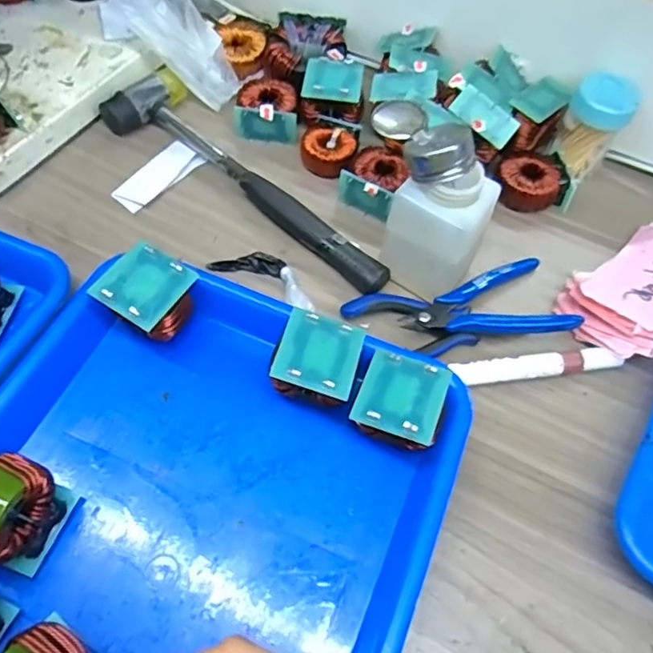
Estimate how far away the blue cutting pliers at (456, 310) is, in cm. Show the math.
Opposite edges: (340, 307), (582, 321)
True size across the line of sight ≈ 16.3 cm
Size in pixels = √((582 - 340)² + (321 - 307)²) = 242 px
Focal length ≈ 580 px
Depth = focal length · true size / size in pixels = 580 · 16.3 / 242 = 39.1 cm
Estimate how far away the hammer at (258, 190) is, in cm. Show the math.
Opposite edges: (119, 91), (363, 293)
True size across the line of sight ≈ 23.8 cm
Size in pixels = √((363 - 119)² + (293 - 91)²) = 317 px
Depth = focal length · true size / size in pixels = 580 · 23.8 / 317 = 43.5 cm
